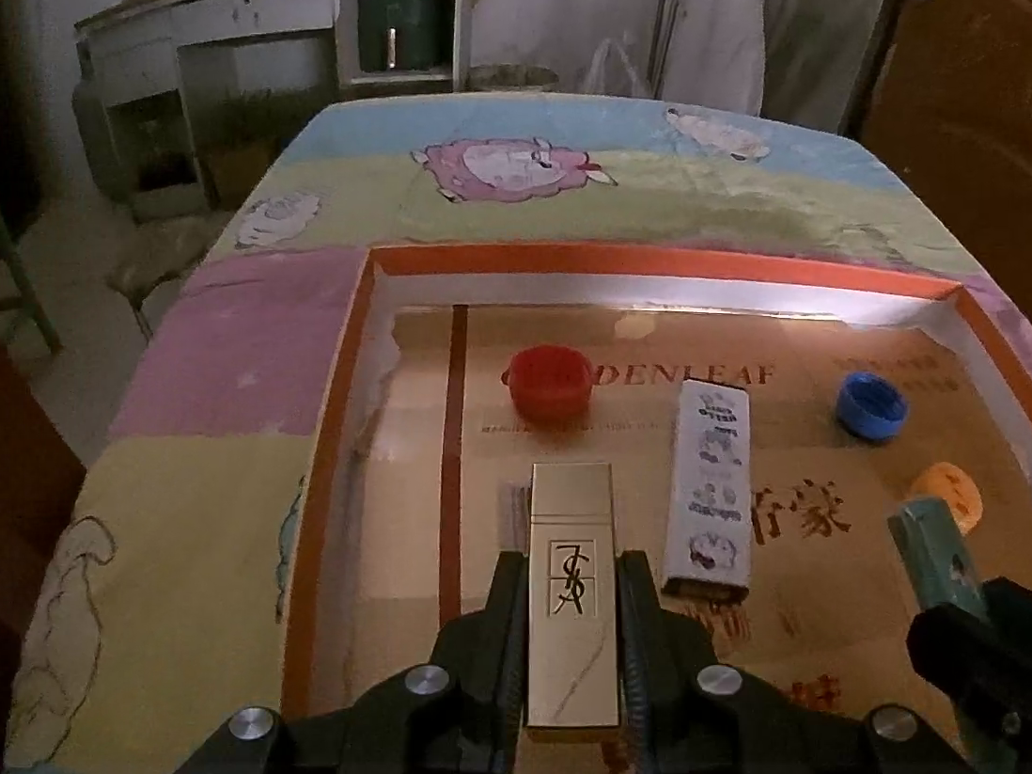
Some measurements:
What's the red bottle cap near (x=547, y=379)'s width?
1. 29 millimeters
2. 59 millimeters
1
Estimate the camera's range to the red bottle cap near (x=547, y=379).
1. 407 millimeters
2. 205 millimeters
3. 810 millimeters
2
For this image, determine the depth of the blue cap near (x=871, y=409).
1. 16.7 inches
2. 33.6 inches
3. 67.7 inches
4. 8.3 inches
4
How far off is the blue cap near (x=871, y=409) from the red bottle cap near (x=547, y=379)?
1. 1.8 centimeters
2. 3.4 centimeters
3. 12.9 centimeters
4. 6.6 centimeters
3
